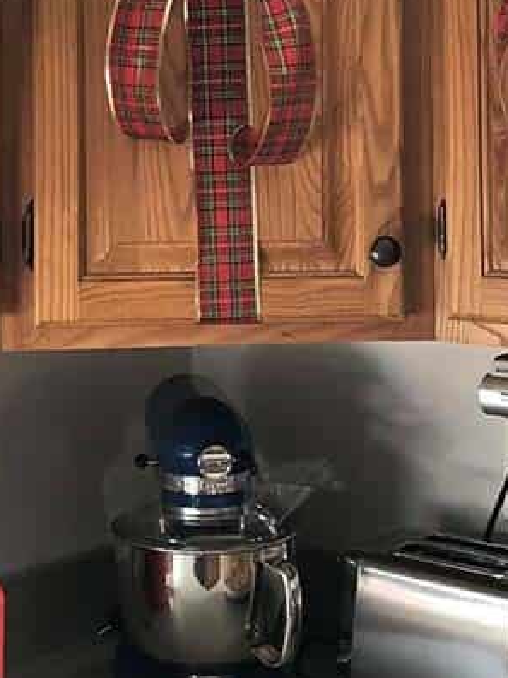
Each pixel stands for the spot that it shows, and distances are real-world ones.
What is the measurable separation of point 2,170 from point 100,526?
2.21ft

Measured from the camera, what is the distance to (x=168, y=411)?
5.28 ft

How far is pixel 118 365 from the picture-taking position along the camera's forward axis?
189cm

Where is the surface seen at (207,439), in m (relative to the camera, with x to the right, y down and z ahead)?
(-0.05, 0.11, 1.56)

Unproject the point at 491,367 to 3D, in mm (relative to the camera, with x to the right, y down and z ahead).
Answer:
(259, 29, 1558)

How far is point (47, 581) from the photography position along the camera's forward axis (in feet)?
5.85

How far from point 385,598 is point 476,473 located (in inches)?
9.4

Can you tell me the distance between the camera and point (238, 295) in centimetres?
134

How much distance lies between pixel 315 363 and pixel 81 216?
60 cm

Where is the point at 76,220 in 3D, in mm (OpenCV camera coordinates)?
(-167, -111, 1317)

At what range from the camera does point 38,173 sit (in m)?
1.31

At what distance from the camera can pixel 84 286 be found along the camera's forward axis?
52.4 inches

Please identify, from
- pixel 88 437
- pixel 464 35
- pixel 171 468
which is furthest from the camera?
pixel 88 437

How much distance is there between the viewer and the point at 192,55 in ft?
4.27

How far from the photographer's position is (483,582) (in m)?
1.49

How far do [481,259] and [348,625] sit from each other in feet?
1.56

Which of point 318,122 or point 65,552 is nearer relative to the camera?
point 318,122

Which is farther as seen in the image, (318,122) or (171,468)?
(171,468)

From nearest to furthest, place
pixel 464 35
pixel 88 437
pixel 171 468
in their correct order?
1. pixel 464 35
2. pixel 171 468
3. pixel 88 437

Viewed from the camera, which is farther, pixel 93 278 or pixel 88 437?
pixel 88 437

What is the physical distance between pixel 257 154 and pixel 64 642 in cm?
79

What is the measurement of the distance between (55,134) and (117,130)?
0.06 m

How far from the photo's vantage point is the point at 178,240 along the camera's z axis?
1336 mm
